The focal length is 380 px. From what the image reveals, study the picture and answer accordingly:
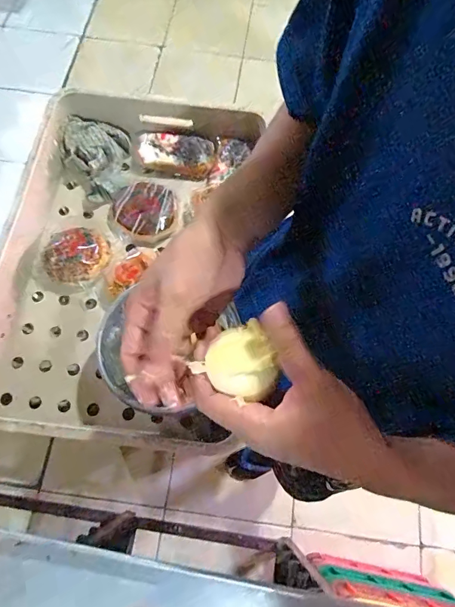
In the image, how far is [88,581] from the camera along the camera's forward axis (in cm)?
35.1

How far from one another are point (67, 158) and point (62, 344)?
357mm

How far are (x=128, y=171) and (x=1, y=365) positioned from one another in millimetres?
408

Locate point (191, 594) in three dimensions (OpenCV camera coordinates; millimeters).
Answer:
(-33, 269, 355)

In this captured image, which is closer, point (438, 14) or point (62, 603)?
point (438, 14)

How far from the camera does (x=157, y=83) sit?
188.9cm

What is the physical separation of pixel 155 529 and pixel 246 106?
195.6 cm

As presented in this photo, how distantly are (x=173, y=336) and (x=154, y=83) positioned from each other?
6.439ft

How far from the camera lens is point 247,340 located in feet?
0.863

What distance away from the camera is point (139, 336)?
28.9 cm

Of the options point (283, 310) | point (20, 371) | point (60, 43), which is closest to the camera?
point (283, 310)

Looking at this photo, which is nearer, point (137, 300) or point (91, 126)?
point (137, 300)

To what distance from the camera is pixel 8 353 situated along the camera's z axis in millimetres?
622

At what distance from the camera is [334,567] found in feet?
3.459

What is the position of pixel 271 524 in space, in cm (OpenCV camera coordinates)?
(13.6, 68.4, 118.6)

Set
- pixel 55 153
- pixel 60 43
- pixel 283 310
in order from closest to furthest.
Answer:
1. pixel 283 310
2. pixel 55 153
3. pixel 60 43

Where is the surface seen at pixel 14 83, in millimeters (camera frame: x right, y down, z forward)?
(-1060, -1095, 1910)

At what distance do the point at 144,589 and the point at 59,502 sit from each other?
99.1 centimetres

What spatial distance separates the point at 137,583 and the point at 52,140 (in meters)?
0.703

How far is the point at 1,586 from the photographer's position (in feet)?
1.146

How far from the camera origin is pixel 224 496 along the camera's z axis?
4.126ft

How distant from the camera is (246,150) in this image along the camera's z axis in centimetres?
74.5

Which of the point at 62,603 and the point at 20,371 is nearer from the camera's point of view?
the point at 62,603
